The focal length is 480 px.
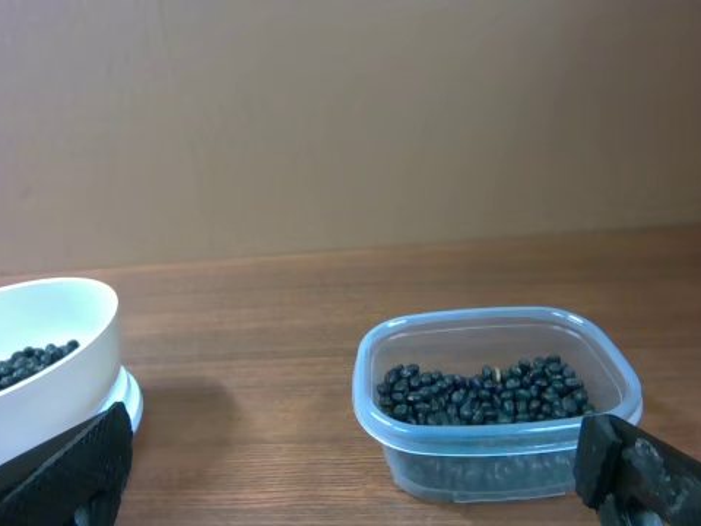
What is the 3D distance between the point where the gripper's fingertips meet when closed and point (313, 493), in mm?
238

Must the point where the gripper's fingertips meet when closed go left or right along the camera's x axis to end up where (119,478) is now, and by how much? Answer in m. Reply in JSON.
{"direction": "left", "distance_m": 0.046}

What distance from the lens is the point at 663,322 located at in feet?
1.39

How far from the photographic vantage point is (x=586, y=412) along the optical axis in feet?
0.94

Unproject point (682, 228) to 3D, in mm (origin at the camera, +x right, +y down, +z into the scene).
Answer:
(425, -44, 590)

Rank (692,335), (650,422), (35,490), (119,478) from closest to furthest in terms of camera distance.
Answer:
(35,490), (119,478), (650,422), (692,335)

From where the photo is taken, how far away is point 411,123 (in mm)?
560

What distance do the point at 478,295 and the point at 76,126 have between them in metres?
0.52

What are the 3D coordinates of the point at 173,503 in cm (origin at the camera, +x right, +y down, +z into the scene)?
(-11.4, 15.5, 30.7)

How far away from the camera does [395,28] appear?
0.52m

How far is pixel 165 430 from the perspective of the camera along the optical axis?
1.205ft

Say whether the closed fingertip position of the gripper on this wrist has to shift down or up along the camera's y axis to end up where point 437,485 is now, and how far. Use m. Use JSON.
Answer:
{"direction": "down", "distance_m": 0.094}

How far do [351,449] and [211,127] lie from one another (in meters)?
0.41

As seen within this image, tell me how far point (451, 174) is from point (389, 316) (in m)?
0.21

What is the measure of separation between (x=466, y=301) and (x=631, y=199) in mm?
284

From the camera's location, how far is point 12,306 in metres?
0.39

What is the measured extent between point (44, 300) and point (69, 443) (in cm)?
37.4

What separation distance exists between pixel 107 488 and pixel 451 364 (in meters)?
0.28

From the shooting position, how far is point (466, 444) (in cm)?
23.9

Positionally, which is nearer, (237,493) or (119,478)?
(119,478)

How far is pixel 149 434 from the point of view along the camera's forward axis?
364 millimetres

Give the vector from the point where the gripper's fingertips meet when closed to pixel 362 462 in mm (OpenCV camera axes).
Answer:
(7, 100, 225)

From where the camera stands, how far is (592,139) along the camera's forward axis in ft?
1.83

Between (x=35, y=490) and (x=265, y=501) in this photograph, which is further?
(x=265, y=501)

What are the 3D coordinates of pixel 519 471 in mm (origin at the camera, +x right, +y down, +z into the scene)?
(92, 113, 254)

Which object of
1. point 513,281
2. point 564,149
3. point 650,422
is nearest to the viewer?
point 650,422

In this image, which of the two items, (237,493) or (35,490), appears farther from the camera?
(237,493)
